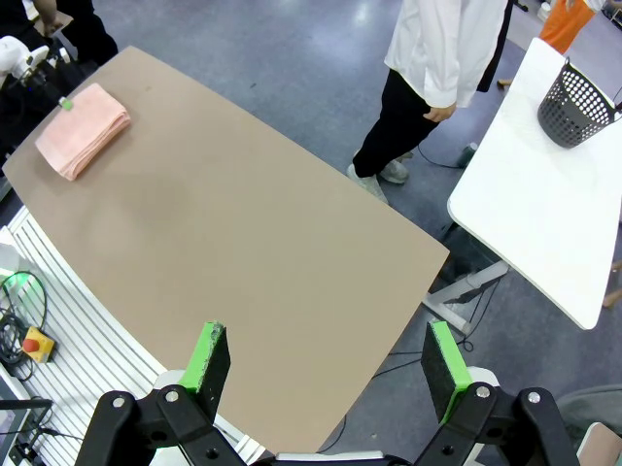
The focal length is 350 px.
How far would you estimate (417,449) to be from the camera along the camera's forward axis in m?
1.435

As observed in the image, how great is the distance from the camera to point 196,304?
711 mm

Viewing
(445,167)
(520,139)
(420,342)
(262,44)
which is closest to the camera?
(520,139)

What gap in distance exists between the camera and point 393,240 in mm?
796

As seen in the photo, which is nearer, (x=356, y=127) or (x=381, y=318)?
(x=381, y=318)

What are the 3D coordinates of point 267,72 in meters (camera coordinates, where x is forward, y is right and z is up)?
(2.067, -0.287, 1.072)

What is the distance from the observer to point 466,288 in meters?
1.289

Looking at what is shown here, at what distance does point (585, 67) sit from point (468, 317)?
293.5 centimetres

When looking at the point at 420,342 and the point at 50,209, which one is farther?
the point at 420,342

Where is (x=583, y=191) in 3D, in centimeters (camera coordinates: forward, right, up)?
(92.0, 90.4, 16.1)

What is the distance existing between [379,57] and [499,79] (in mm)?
1009

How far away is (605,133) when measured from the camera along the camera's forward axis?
41.04 inches

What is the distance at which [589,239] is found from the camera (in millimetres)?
861

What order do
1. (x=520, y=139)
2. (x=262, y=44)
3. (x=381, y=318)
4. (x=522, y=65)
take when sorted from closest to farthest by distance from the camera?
(x=381, y=318) < (x=520, y=139) < (x=522, y=65) < (x=262, y=44)

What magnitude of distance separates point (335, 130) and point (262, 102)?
47.2 centimetres

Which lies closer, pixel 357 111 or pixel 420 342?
pixel 420 342

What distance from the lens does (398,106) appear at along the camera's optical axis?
1.074 meters

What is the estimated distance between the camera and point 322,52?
216.9cm

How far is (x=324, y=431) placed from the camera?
0.644 meters

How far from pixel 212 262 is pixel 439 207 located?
57.64 inches

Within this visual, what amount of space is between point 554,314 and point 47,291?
238.5 centimetres

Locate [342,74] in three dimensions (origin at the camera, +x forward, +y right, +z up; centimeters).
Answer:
(210.8, 19.4, 107.5)

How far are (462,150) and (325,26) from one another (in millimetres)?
1347
